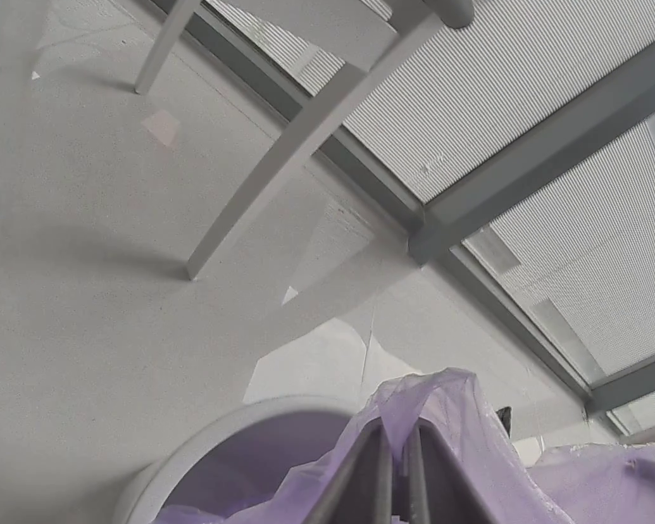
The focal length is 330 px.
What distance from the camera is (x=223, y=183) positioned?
0.568 m

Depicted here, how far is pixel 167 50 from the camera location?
0.468 metres

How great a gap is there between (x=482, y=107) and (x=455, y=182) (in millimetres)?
225

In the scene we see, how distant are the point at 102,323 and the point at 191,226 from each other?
7.65 inches

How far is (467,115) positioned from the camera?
2.413 ft

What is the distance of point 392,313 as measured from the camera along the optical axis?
699 mm

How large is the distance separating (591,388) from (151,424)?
1850 millimetres

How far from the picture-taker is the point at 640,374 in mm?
1080

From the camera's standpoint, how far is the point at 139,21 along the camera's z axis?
23.53 inches

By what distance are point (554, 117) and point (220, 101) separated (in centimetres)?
79.5

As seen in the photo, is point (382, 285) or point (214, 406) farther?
point (382, 285)

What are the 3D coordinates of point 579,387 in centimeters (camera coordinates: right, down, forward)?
(118.5, 63.0, 122.3)

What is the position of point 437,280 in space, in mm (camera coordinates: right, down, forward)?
(314, 53, 903)

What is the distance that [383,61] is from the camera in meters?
0.219

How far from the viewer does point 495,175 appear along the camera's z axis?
72.1cm

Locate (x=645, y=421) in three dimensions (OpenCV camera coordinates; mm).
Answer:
(1967, 1076, 1343)

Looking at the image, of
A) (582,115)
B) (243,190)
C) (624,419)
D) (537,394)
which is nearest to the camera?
(243,190)

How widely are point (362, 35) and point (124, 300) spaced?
1.250ft

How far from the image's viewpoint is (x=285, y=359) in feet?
1.587

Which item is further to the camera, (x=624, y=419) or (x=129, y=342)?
(x=624, y=419)

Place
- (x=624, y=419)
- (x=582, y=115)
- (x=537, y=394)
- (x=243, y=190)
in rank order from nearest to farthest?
(x=243, y=190)
(x=582, y=115)
(x=537, y=394)
(x=624, y=419)

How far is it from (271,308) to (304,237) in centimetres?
17.8

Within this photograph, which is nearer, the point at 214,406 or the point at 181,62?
the point at 214,406
